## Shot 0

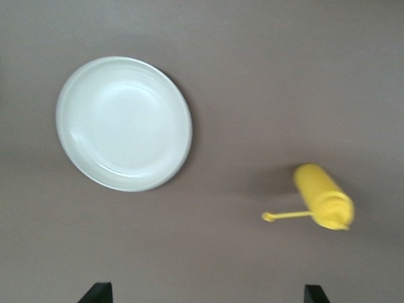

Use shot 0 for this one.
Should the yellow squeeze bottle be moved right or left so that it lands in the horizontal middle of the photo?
left
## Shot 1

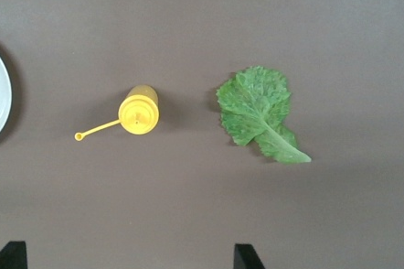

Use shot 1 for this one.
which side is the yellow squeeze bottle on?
left
